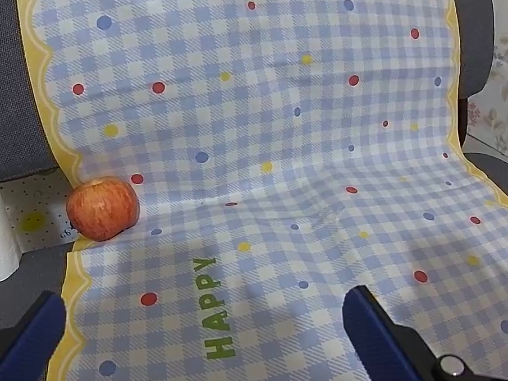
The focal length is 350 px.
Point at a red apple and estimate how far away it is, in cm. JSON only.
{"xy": [103, 206], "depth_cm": 36.7}
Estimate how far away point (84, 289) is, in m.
0.33
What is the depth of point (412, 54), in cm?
39.0
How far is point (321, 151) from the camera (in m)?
0.44
